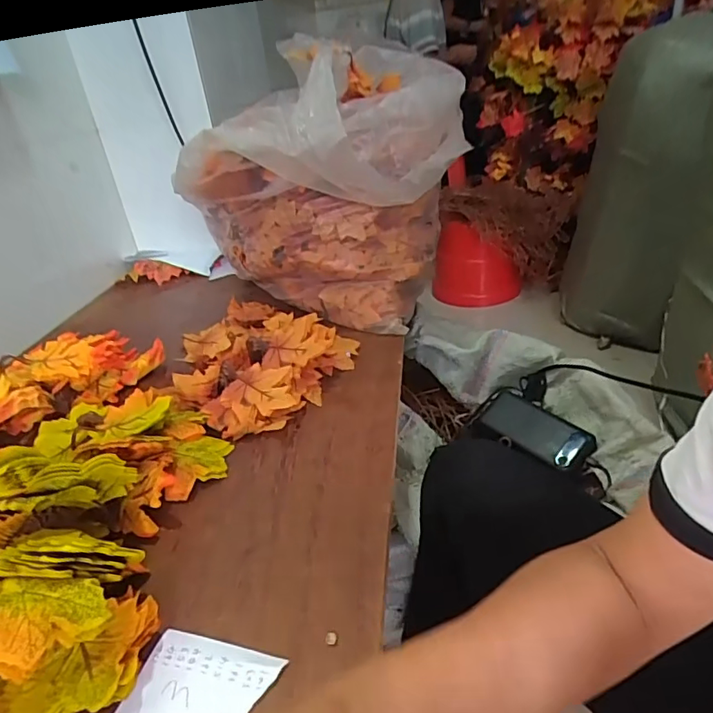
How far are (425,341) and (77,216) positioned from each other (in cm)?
83.1

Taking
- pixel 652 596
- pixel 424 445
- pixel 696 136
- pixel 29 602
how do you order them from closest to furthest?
pixel 652 596, pixel 29 602, pixel 424 445, pixel 696 136

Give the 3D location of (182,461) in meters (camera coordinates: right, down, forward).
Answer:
(-0.179, 0.108, 0.531)

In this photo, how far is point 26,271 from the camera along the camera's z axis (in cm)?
116.5

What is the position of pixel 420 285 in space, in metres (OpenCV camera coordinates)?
(0.103, -0.115, 0.833)

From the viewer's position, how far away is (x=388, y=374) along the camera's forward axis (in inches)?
26.06

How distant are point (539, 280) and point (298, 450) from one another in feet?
5.238

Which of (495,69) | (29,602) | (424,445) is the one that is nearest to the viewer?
(29,602)

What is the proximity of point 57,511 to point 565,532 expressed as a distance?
0.431 meters

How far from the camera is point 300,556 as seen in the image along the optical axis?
434 millimetres

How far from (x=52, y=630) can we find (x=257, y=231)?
60.6 centimetres

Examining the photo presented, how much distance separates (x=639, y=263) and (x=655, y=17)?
100.2cm

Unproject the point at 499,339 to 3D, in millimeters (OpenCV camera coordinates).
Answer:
(232, -28, 841)

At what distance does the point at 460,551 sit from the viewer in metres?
0.448

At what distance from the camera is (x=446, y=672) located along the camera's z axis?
22.9cm

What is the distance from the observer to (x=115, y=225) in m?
1.197

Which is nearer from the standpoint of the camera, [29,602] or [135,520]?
[29,602]

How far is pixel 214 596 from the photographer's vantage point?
412mm

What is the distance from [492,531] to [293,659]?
19.4cm

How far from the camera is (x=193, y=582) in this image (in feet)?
1.401

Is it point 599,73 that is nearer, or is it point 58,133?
point 58,133

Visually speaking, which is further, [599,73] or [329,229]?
[599,73]

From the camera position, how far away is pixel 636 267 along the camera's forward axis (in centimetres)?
136.1
